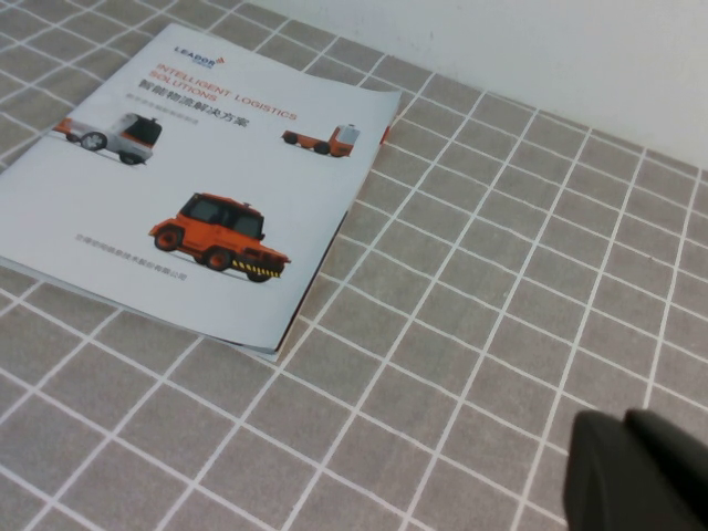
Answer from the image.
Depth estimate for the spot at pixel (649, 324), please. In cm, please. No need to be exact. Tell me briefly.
Looking through the camera, the spot at pixel (649, 324) is about 45cm away.
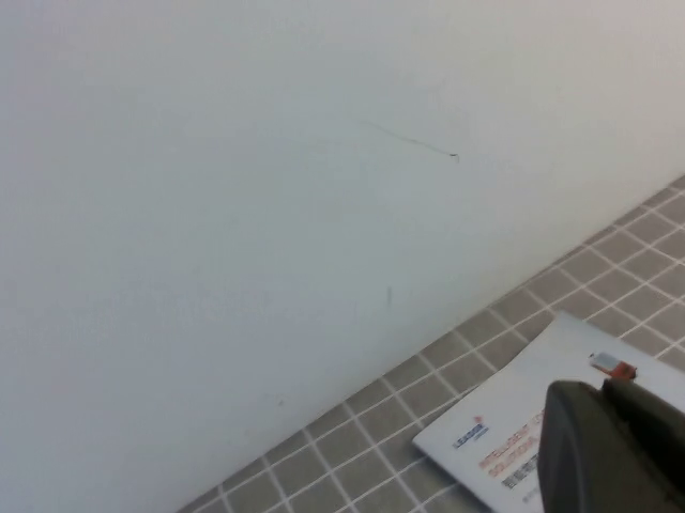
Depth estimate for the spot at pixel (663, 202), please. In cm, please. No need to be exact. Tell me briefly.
Looking through the camera, the spot at pixel (663, 202) is about 79cm away.
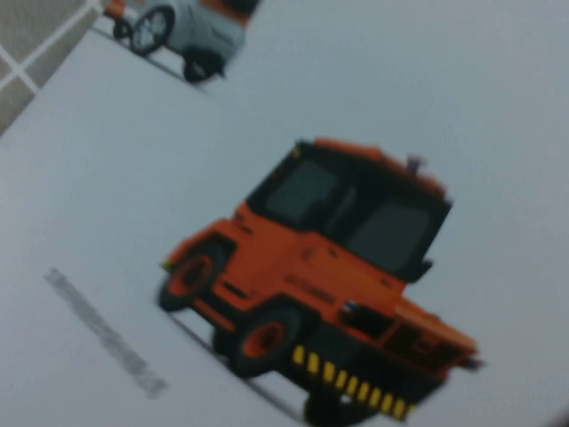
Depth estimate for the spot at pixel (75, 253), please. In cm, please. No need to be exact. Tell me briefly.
Looking through the camera, the spot at pixel (75, 253) is about 20cm away.
